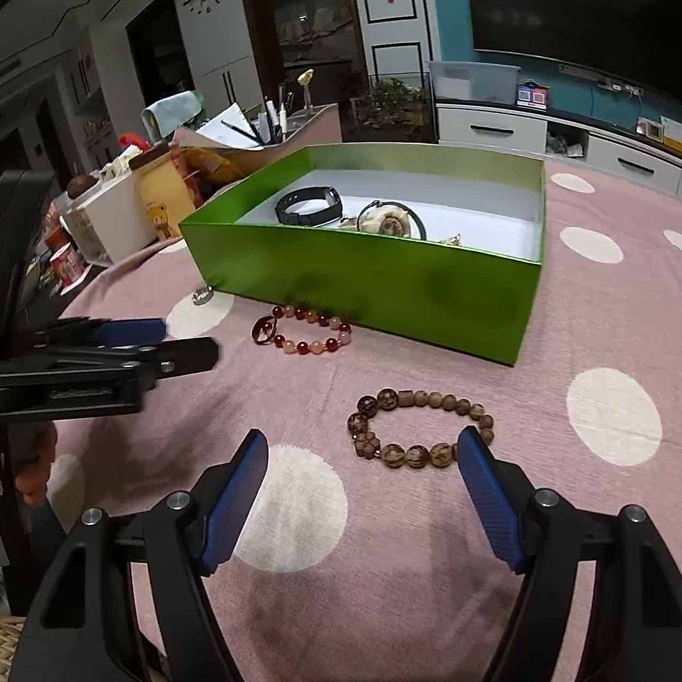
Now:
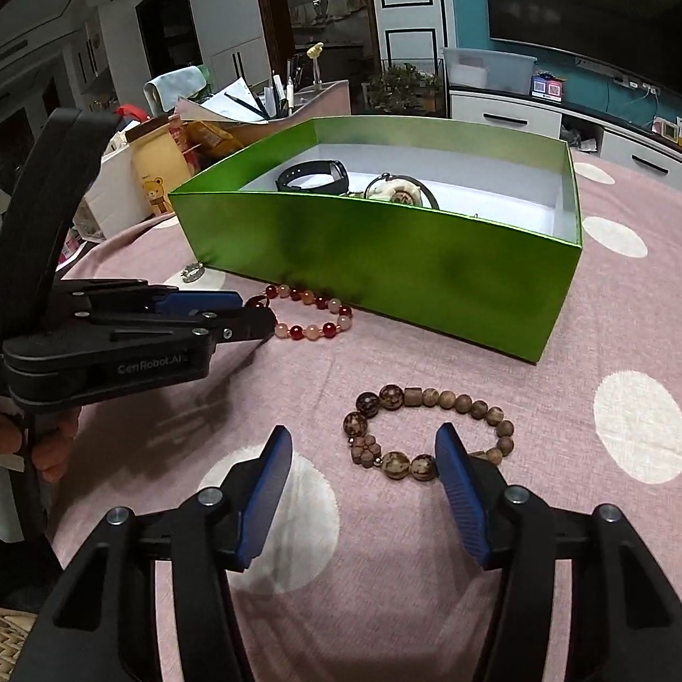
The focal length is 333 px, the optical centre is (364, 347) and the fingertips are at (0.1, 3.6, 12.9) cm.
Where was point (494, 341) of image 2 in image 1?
[475, 348]
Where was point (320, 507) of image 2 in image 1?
[330, 494]
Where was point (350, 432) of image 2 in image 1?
[353, 429]
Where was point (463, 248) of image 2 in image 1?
[445, 272]
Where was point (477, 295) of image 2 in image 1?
[459, 310]
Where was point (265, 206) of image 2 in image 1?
[267, 238]
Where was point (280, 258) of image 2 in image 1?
[283, 282]
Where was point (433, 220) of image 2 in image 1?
[418, 248]
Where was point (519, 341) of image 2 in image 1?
[496, 347]
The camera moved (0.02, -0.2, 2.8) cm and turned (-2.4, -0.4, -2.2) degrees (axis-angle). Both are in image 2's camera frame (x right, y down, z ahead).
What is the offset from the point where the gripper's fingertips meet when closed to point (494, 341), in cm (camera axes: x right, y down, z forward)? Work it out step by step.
Match in image 1: (475, 348)
Lens distortion: too large to triangulate
Depth ≈ 16.4 cm
Right of the camera ≈ 6.8 cm
Down from the camera ≈ -0.3 cm
From the fingertips = (right, down, depth) - fingertips = (6.8, -0.3, 16.4) - (0.1, 3.6, 12.9) = (6.7, -3.9, 3.5) cm
If I closed now, would that point be between the fingertips? no
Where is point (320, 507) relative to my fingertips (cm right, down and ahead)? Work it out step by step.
Match in image 1: (330, 494)
Lens distortion: large, but it mostly cancels out here
Without the rotation = (330, 494) rotated by (2.4, 0.4, 2.2) degrees = (328, 476)
Parallax in y = 476 - 507 = -31 px
Pixels from centre = 476 - 347 = 129 px
Depth = (focal length × move down - pixels from centre × move ahead) / parallax = (333 × (-0.2) - 129 × 2.8) / (-31) = (-66.6 - 361.2) / (-31) = -427.8 / (-31) = 13.8 cm
Right of the camera ≈ -2.0 cm
Down from the camera ≈ 7.3 cm
From the fingertips = (right, down, depth) - fingertips = (-2.0, 7.3, 13.8) - (0.1, 3.6, 12.9) = (-2.1, 3.7, 0.9) cm
If I closed now, would that point be between the fingertips? no
